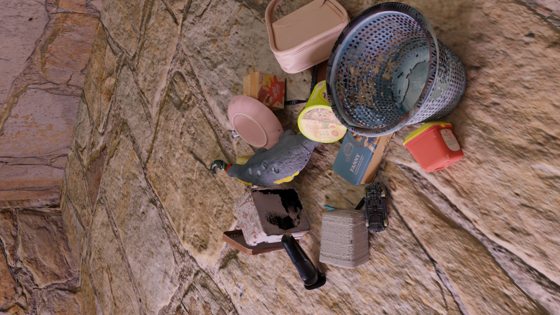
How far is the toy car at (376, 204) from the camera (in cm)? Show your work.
Endpoints: (373, 183), (378, 232)
True span ≈ 10.8 cm
Apparent span = √((378 − 373)² + (232 − 183)²) = 49 px
Focal length ≈ 400 px
Distance from the camera = focal length × true span / apparent span = 400 × 10.8 / 49 = 88.2 cm
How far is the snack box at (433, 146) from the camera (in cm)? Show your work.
Endpoints: (406, 148), (451, 124)
True span ≈ 9.6 cm
Apparent span = √((451 − 406)² + (148 − 124)²) = 51 px
Distance from the camera = focal length × true span / apparent span = 400 × 9.6 / 51 = 75.3 cm
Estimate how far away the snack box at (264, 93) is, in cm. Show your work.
Endpoints: (242, 90), (285, 90)
True span ≈ 12.2 cm
Apparent span = 285 − 242 = 43 px
Distance from the camera = focal length × true span / apparent span = 400 × 12.2 / 43 = 113.5 cm
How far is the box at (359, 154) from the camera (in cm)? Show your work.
Endpoints: (333, 170), (394, 133)
True span ≈ 15.9 cm
Apparent span = √((394 − 333)² + (170 − 133)²) = 71 px
Distance from the camera = focal length × true span / apparent span = 400 × 15.9 / 71 = 89.6 cm
